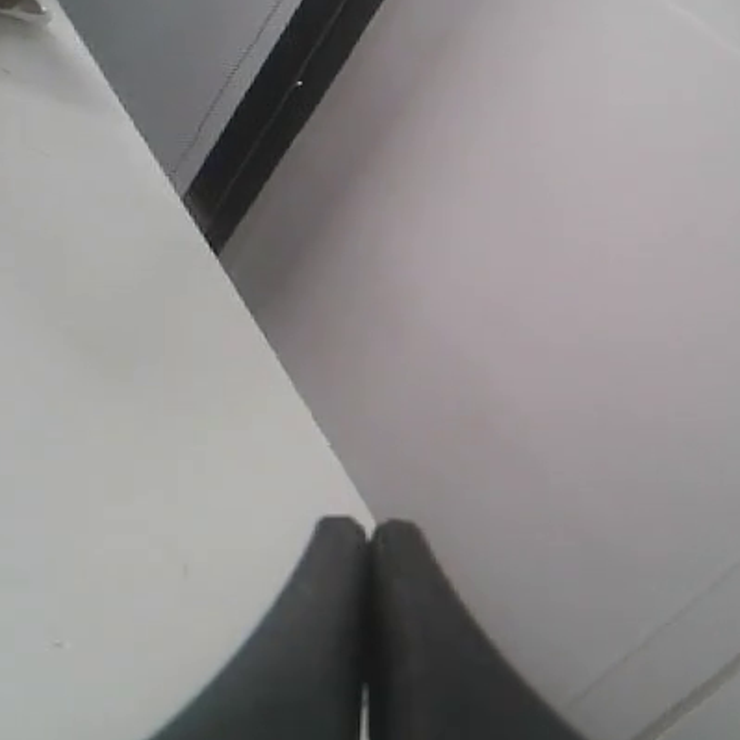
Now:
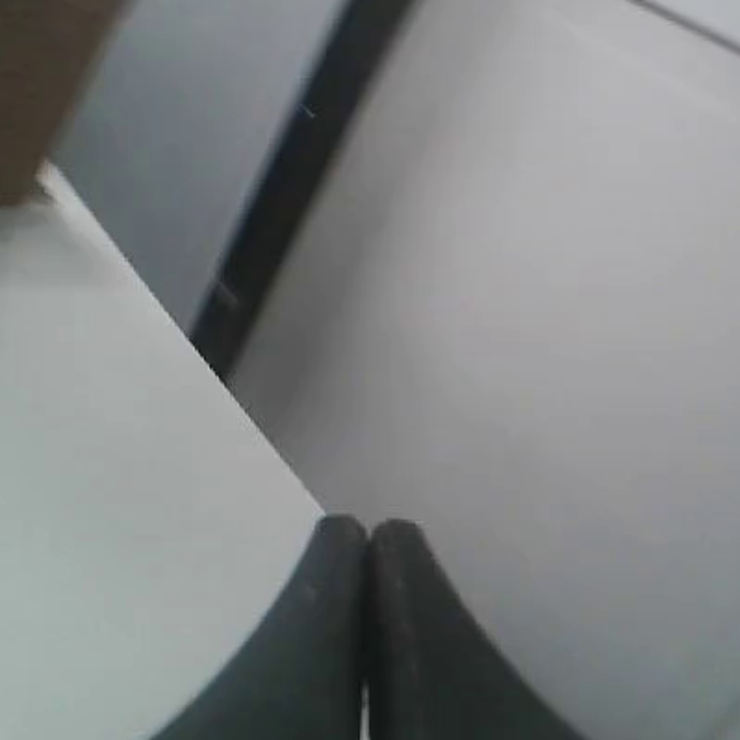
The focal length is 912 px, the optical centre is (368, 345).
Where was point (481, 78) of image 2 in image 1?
[528, 28]
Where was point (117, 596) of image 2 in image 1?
[66, 388]
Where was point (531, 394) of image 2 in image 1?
[512, 354]
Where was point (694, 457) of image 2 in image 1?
[668, 441]
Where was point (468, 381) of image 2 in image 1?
[449, 333]
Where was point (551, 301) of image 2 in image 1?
[553, 263]
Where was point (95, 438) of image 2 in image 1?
[69, 247]
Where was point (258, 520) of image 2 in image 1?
[226, 368]
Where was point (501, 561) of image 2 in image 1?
[445, 520]
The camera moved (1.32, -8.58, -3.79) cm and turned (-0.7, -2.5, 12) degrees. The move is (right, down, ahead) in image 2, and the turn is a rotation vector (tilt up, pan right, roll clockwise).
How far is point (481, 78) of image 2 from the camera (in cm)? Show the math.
Same point in image 1: (528, 28)
Lens distortion: small
Without the rotation = (528, 28) rotated by (0.7, 2.5, -12) degrees = (498, -18)
Shift in y = -18 - 78 = -96 px
Pixels from centre = -18 - 345 = -363 px
Depth = (focal length * move down - pixels from centre * move ahead) / shift = (912 * (-8.58) - (-363) * (-3.79)) / (-96) = (-7824.96 - 1375.77) / (-96) = -9200.73 / (-96) = 95.8 cm
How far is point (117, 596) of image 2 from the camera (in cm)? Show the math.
Same point in image 1: (66, 388)
Lens distortion: small
Without the rotation = (66, 388) rotated by (0.7, 2.5, -12) degrees = (124, 433)
Shift in y = 433 - 596 = -163 px
Pixels from centre = 433 - 345 = 88 px
Depth = (focal length * move down - pixels from centre * move ahead) / shift = (912 * (-8.58) - 88 * (-3.79)) / (-163) = (-7824.96 - (-333.52)) / (-163) = -7491.44 / (-163) = 46.0 cm
